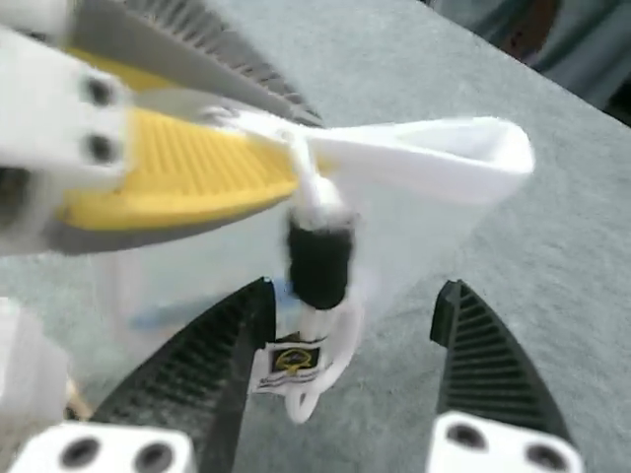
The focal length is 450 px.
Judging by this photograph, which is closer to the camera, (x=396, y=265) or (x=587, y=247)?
(x=396, y=265)

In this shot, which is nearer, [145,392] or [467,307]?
[145,392]

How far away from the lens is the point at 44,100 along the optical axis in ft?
0.222

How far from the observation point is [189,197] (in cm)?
9.0

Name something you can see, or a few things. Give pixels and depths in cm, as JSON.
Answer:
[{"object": "black toggle", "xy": [315, 258], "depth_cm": 12.1}]

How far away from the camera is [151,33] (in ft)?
0.354

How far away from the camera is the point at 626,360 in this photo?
0.310 m

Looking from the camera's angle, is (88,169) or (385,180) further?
(385,180)

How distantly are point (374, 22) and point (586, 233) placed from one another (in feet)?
1.018

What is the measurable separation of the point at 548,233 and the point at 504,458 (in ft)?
1.102

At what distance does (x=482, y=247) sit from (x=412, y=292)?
0.073 m

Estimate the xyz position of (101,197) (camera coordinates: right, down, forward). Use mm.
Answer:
(-36, -6, 78)

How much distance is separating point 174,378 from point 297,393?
9.4 cm

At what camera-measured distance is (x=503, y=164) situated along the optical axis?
0.144 m

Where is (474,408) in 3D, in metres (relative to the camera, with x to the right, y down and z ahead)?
(0.031, 0.033, 0.084)

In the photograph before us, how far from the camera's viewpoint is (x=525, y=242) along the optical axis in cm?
35.7

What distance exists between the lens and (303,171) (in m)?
0.116

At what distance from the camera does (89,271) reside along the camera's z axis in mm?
320
